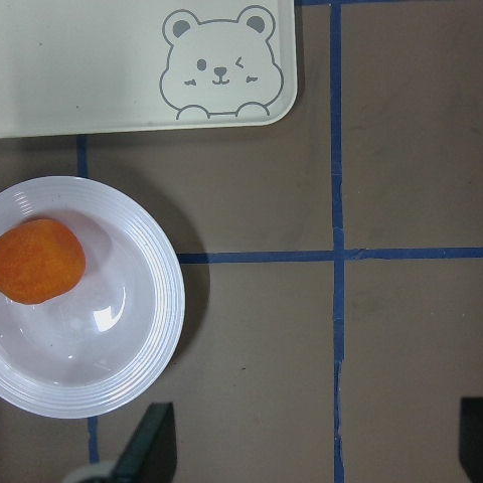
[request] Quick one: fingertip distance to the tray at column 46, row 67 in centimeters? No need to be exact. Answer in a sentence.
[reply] It measures 42 centimetres.
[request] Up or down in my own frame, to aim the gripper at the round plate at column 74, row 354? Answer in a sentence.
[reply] For pointing at the round plate at column 74, row 354, the required vertical shift in the tool frame is down.
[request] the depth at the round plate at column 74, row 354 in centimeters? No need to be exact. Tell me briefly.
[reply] Depth: 45 centimetres.
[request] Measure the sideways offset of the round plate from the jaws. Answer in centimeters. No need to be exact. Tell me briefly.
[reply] About 21 centimetres to the left, I think.
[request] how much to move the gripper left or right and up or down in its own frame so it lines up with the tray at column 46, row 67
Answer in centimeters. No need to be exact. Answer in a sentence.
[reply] To center the tray at column 46, row 67 on the tool axis, the gripper moves 23 centimetres to the left and 20 centimetres up.
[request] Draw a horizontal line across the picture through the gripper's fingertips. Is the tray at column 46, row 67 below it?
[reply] No.
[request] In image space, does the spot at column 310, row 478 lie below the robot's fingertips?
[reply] Yes.
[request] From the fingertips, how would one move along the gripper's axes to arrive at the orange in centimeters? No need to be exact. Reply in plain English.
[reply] 21 centimetres to the left, 2 centimetres up and 23 centimetres forward, relative to the hand.
